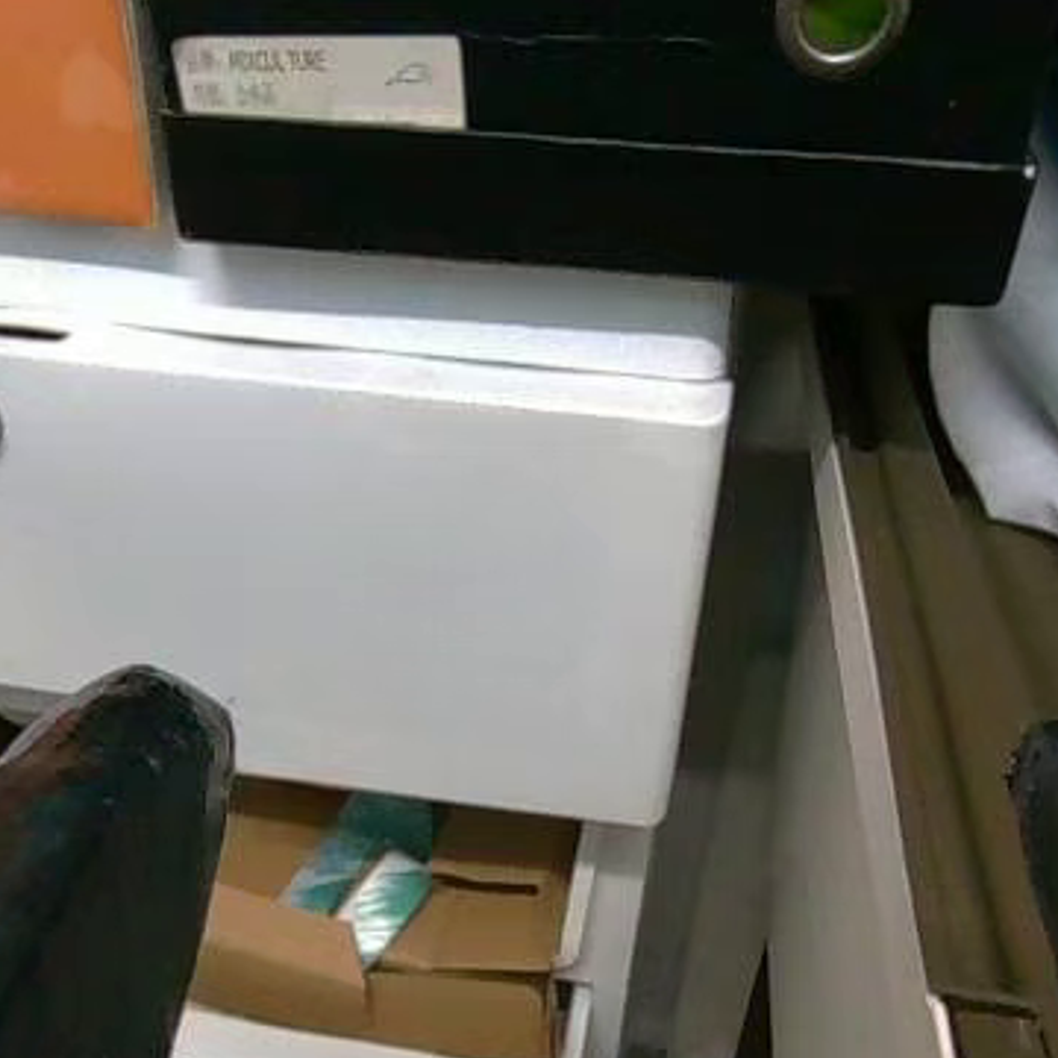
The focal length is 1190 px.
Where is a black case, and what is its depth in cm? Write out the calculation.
Location: (648, 130)
Endpoints: (166, 146), (1024, 146)
Size in pixels = 1024 - 166 = 858 px
Physical size: about 19.2 cm
Depth = focal length * physical size / size in pixels = 1190 * 19.2 / 858 = 26.6 cm
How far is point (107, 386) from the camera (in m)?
0.307
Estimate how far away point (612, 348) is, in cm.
29.5
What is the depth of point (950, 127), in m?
0.247
